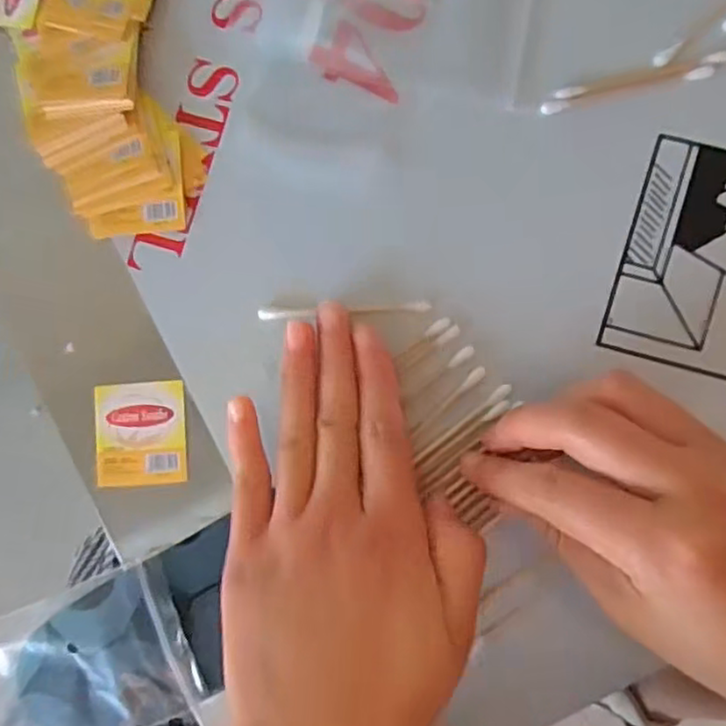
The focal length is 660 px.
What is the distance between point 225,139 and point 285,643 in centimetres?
20.6

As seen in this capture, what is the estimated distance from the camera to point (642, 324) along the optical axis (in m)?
0.271

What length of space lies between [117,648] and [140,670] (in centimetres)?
1.3

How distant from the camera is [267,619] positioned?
0.745 ft

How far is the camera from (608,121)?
0.901 feet

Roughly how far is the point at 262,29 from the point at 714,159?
0.200 metres

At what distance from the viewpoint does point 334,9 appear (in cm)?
28.6

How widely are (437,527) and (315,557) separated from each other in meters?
0.046

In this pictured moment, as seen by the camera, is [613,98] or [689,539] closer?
[689,539]

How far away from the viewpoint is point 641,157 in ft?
0.900

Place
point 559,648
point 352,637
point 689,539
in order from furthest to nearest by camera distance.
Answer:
1. point 559,648
2. point 352,637
3. point 689,539

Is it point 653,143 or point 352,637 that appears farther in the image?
point 653,143

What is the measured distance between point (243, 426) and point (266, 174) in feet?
0.360

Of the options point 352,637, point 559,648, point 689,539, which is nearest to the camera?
point 689,539

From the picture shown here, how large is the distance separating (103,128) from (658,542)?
10.39 inches

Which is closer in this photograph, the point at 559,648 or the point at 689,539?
the point at 689,539

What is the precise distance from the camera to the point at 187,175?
0.286 meters

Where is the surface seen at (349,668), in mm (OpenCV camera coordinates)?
(-4, 98, 212)

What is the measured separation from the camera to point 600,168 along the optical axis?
27.4 cm

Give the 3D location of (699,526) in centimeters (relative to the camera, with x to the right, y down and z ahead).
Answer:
(9.9, 4.8, 19.5)

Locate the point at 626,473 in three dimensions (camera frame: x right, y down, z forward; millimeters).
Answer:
(84, 35, 211)

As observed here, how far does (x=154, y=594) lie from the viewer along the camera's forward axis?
0.899 ft

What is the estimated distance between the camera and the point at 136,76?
28.5cm
